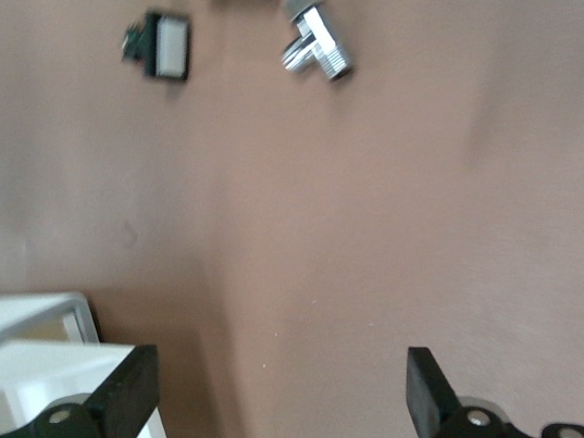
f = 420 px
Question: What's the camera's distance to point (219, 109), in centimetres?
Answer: Around 33 centimetres.

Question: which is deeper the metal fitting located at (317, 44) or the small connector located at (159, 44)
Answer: The small connector.

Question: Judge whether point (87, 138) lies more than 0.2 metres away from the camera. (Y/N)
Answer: Y.

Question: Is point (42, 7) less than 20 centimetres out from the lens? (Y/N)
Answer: N.

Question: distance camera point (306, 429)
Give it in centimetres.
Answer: Around 36 centimetres.

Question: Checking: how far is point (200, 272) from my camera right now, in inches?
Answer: Around 15 inches.

